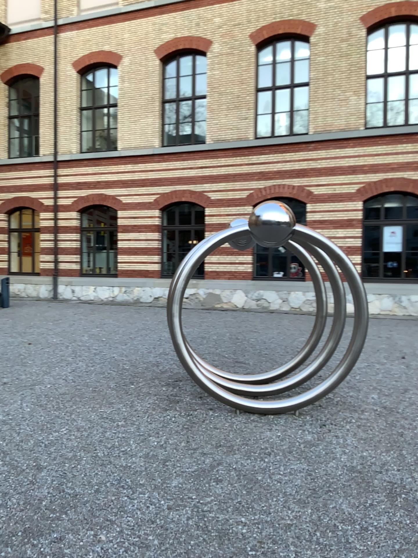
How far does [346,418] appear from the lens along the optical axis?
4.52 metres

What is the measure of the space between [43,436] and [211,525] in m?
1.93

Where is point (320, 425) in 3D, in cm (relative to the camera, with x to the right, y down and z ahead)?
(106, 144, 436)

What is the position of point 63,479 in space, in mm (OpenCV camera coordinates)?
(-1024, 1459, 3252)

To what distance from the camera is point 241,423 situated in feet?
14.5

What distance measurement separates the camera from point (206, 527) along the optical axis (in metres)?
2.72

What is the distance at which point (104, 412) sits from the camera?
461 centimetres

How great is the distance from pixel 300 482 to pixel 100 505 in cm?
139

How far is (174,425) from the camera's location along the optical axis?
4320 mm

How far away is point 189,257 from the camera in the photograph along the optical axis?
486 centimetres

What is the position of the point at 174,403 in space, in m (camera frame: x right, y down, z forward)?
(-0.36, 1.39, 4.93)

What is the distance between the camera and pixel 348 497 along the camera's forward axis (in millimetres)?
3082

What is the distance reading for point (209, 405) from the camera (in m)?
4.89

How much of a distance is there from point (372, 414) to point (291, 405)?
80cm

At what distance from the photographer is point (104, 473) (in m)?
3.36
